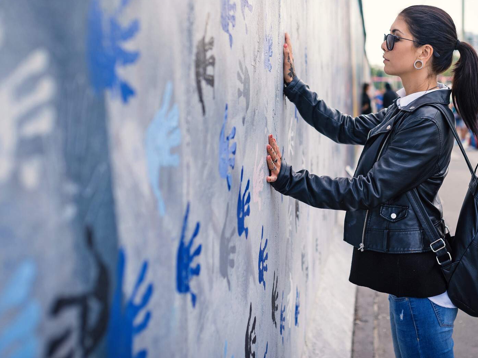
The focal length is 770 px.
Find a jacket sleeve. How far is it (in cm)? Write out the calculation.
Location: (378, 180)
Endpoints: (285, 194), (440, 148)
Span in the image = √((440 - 285)² + (194 - 148)²) = 162 px
True span ≈ 40.8 cm
Depth = focal length × true span / span in the image = 770 × 40.8 / 162 = 193.9 cm
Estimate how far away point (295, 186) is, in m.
1.96
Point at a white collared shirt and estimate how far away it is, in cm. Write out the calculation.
Location: (402, 103)
Endpoints: (414, 93), (445, 307)
Span in the image = √((445 - 414)² + (307 - 93)²) = 216 px
True span ≈ 58.6 cm
Depth = focal length × true span / span in the image = 770 × 58.6 / 216 = 208.9 cm
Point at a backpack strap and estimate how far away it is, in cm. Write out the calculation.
Location: (421, 210)
Endpoints: (438, 263), (447, 114)
Span in the image = √((447 - 438)² + (263 - 114)²) = 149 px
True span ≈ 38.8 cm
Depth = focal length × true span / span in the image = 770 × 38.8 / 149 = 200.5 cm
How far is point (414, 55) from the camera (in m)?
2.14
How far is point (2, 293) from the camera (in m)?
1.06
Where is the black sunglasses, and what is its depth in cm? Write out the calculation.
Location: (393, 40)
Endpoints: (384, 38), (439, 54)
Span in the image = √((439 - 384)² + (54 - 38)²) = 57 px
True span ≈ 16.0 cm
Depth = focal length × true span / span in the image = 770 × 16.0 / 57 = 216.1 cm
